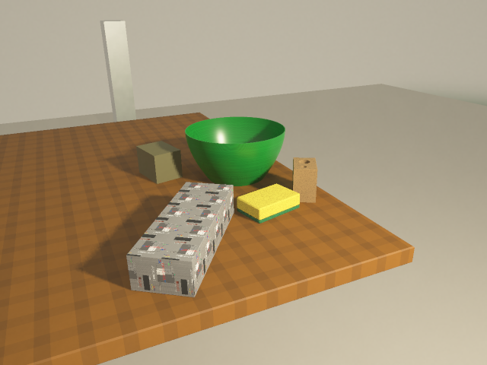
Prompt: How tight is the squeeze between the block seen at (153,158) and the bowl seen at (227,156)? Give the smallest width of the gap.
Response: 2 cm

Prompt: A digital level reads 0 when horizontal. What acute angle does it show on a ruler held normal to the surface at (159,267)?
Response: 0 degrees

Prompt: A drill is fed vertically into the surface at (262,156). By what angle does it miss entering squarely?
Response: 74 degrees

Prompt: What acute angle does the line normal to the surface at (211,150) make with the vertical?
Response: 81 degrees

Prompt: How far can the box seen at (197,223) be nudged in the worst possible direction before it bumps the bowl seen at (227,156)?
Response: 8 cm

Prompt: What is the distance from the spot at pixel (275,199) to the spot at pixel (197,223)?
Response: 18 cm

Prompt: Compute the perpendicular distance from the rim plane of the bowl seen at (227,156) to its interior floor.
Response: 10 cm

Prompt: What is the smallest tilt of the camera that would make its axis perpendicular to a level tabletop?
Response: 67 degrees

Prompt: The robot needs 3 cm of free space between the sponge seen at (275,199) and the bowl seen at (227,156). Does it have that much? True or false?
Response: True

